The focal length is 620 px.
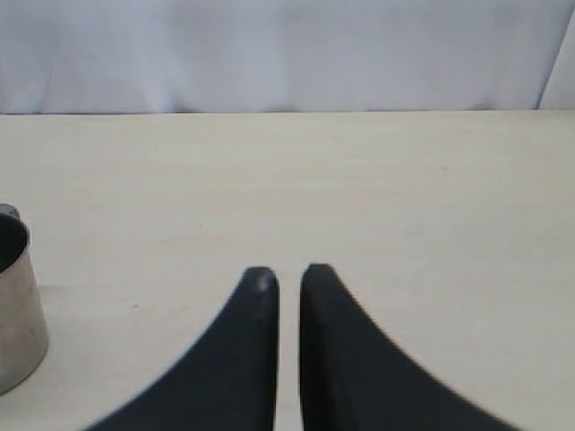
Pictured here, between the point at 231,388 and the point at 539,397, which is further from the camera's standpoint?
the point at 539,397

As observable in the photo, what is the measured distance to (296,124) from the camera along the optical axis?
2.240 ft

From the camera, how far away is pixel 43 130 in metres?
0.658

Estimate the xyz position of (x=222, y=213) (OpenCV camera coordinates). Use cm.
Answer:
(-5.5, -0.2, 52.4)

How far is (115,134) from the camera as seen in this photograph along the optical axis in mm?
654

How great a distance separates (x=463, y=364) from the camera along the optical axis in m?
0.387

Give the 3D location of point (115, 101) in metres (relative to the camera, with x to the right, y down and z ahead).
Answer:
(-0.195, -0.129, 0.691)

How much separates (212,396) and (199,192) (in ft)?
1.600

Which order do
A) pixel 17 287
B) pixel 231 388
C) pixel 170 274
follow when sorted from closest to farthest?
pixel 231 388 → pixel 17 287 → pixel 170 274

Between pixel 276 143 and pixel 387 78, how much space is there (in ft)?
0.510

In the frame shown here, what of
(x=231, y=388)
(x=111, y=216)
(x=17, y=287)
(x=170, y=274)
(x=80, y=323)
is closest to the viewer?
(x=231, y=388)

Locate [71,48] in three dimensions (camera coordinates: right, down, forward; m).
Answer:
(-0.232, -0.179, 0.652)

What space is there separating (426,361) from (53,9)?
19.82 inches

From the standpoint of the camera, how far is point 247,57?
0.670 metres

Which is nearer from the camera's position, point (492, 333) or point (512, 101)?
point (492, 333)

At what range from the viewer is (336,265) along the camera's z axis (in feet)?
1.532

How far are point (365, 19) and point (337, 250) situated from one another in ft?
0.960

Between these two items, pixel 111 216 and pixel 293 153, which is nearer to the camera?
pixel 111 216

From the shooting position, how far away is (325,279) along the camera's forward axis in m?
0.111

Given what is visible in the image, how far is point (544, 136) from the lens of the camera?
66.4cm

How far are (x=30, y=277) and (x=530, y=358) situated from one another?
301 millimetres

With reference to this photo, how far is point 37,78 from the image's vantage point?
2.202ft

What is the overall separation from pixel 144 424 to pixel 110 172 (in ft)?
1.780
